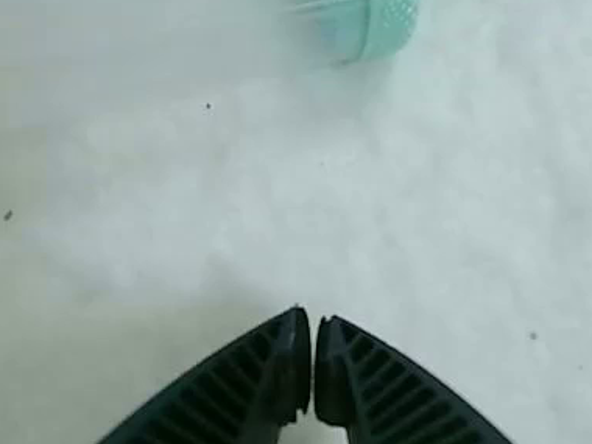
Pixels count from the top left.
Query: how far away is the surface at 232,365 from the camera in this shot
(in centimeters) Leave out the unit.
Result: 11.8
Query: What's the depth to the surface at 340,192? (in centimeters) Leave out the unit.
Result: 16.9
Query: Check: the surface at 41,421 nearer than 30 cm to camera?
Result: Yes
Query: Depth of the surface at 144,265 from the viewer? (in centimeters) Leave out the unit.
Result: 16.6
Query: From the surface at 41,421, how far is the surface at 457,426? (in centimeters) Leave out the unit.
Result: 10.2
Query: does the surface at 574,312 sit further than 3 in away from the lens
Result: Yes
